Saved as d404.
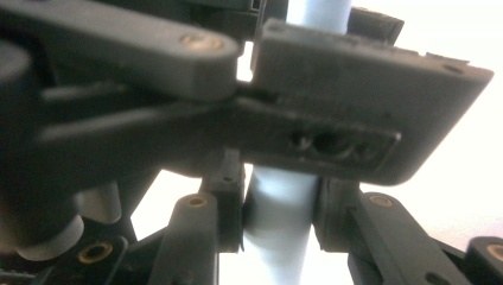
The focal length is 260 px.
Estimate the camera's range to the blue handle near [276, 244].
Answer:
3.3 inches
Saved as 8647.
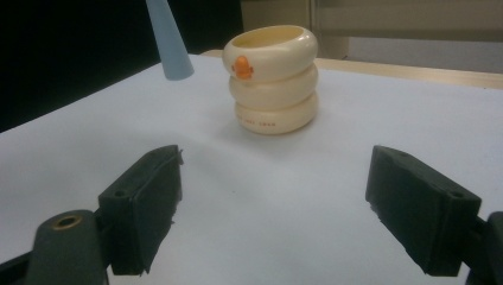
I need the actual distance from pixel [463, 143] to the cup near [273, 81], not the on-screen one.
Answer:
7.5 inches
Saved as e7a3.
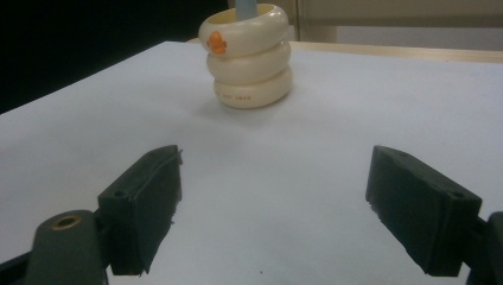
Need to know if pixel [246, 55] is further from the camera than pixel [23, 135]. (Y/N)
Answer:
N
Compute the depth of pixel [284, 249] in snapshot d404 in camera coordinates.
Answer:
3.3 inches
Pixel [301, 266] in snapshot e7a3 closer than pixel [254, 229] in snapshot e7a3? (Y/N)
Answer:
Y
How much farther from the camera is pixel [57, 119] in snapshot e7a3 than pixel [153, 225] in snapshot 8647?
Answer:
12.1 inches
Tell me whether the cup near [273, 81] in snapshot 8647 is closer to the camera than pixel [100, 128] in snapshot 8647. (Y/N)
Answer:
Y
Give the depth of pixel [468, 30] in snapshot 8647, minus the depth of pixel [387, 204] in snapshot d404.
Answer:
47.4 inches
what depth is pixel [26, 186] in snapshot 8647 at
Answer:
11.5 inches
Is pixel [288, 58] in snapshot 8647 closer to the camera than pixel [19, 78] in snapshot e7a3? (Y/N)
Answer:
Y
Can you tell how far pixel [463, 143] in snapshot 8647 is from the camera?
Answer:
9.6 inches
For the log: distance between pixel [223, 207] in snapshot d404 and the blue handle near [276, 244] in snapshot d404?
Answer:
0.9 inches
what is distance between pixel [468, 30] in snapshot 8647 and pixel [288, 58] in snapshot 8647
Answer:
61.2 inches
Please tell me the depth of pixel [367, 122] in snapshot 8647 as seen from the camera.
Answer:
11.5 inches
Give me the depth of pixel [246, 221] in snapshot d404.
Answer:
3.3 inches
